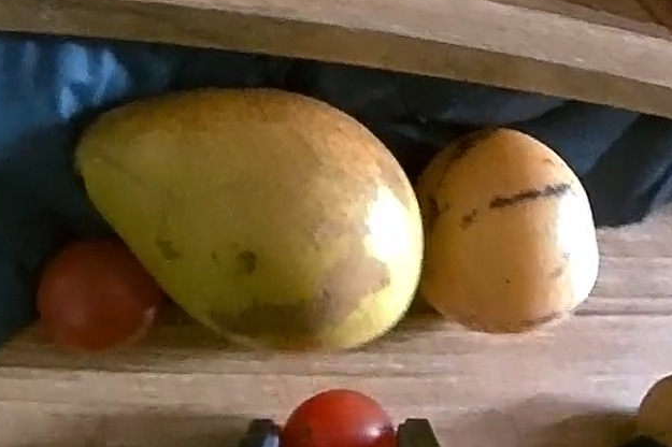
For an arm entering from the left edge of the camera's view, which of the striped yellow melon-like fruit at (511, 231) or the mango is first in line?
the mango
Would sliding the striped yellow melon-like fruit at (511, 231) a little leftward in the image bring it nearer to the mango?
yes
